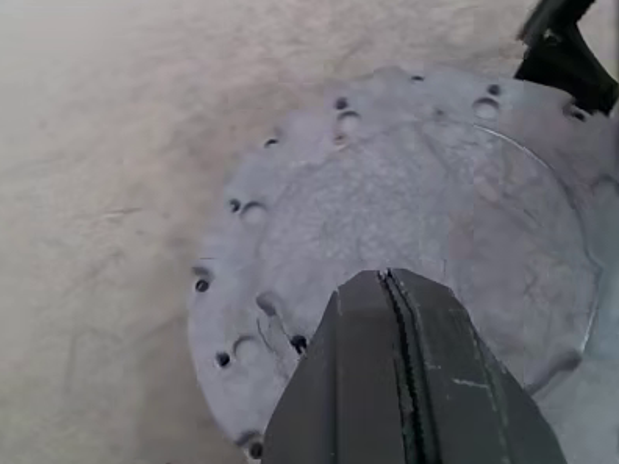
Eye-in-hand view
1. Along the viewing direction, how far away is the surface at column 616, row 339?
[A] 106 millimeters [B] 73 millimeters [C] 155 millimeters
A
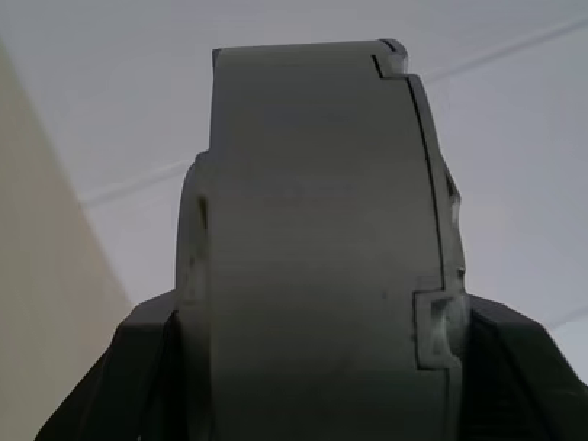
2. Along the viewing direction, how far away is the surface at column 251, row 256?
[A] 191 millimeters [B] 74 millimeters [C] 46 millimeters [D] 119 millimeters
B
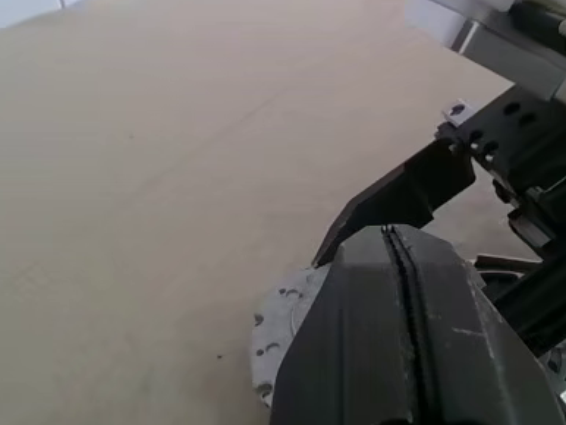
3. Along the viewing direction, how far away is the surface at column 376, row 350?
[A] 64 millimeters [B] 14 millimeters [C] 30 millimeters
A
